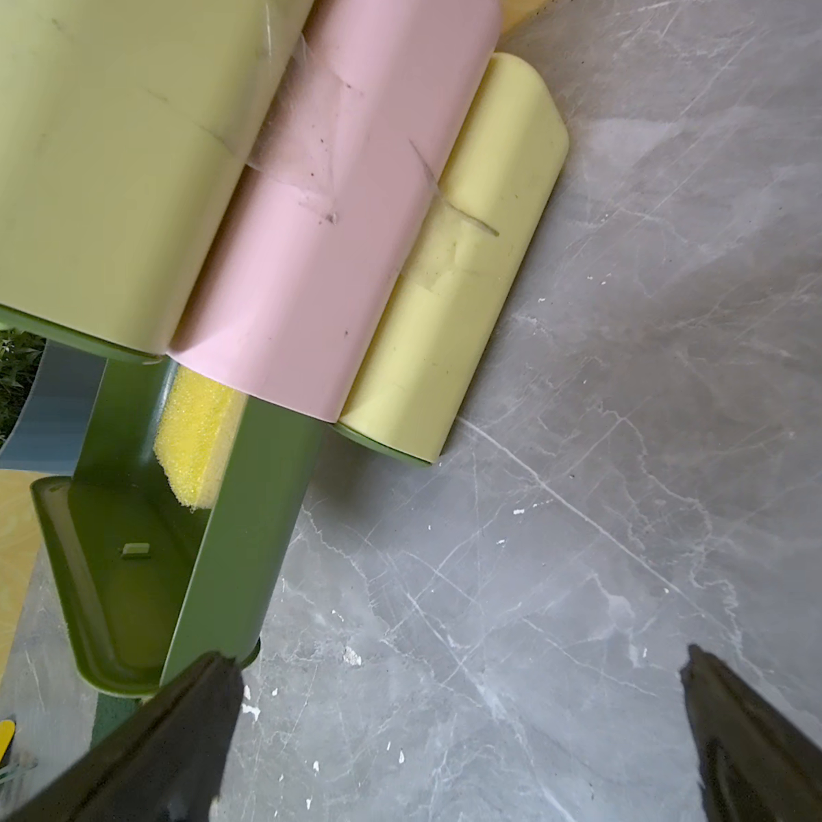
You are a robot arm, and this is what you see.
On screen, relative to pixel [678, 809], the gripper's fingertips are higher.
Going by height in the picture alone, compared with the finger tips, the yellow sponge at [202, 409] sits higher.
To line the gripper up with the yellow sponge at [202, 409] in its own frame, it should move 5.5 inches to the left and 1.0 inches down.
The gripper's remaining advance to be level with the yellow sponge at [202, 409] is 6.6 inches.
